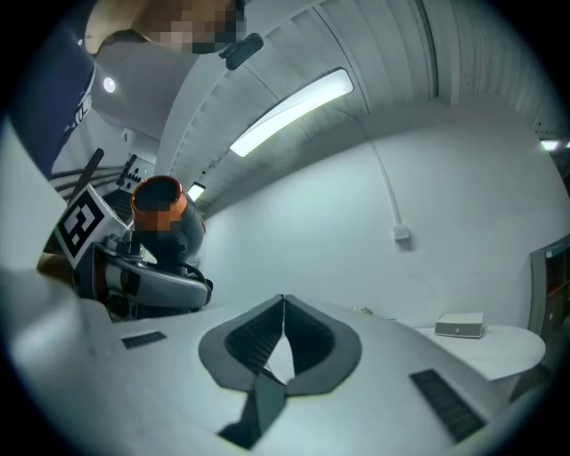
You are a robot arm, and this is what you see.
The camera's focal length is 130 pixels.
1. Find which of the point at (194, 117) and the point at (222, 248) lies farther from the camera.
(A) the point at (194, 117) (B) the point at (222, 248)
(B)
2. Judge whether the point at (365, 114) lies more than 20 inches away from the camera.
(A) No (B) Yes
(B)
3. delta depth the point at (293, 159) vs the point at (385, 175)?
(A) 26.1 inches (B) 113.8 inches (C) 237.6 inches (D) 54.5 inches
(A)
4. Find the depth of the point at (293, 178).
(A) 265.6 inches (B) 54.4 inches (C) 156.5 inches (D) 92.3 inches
(B)
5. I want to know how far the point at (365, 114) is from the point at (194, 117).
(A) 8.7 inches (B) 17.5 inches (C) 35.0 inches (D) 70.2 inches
(D)
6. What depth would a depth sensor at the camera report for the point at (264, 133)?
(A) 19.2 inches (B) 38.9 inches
(B)
